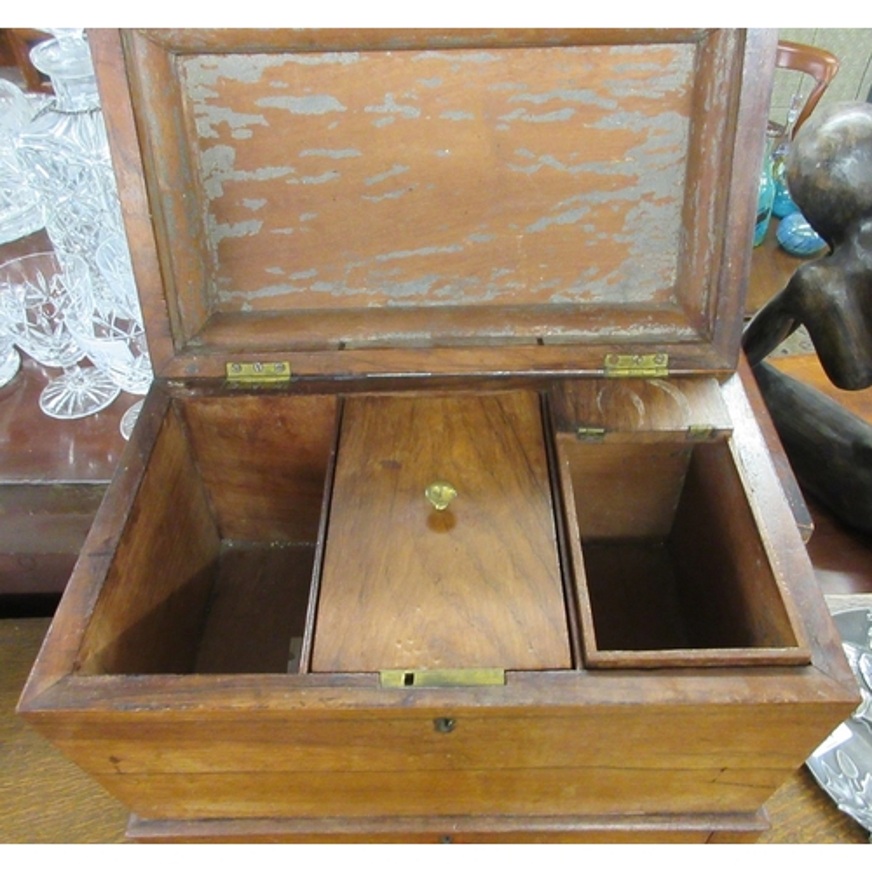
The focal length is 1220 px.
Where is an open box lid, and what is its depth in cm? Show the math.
Position in the image: (440, 197)
Opposite edges: (121, 192), (754, 203)
Size in pixels = sqrt((754 - 121)**2 + (203 - 192)**2) = 633 px
True size ~ 29.1 cm
Distance = focal length * true size / size in pixels = 1220 * 29.1 / 633 = 56.1 cm
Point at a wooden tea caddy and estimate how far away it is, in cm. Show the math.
Position in the image: (426, 386)
Opposite edges: (426, 37), (461, 839)
Size in pixels = sqrt((461 - 426)**2 + (839 - 37)**2) = 803 px
True size ~ 36.1 cm
Distance = focal length * true size / size in pixels = 1220 * 36.1 / 803 = 54.8 cm
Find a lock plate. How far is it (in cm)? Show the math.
Position in the image: (442, 677)
Opposite edges: (379, 679), (504, 677)
Size in pixels = sqrt((504 - 379)**2 + (679 - 677)**2) = 125 px
True size ~ 4.9 cm
Distance = focal length * true size / size in pixels = 1220 * 4.9 / 125 = 47.8 cm
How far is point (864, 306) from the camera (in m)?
0.62
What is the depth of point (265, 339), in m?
0.58
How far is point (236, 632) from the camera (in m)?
0.61
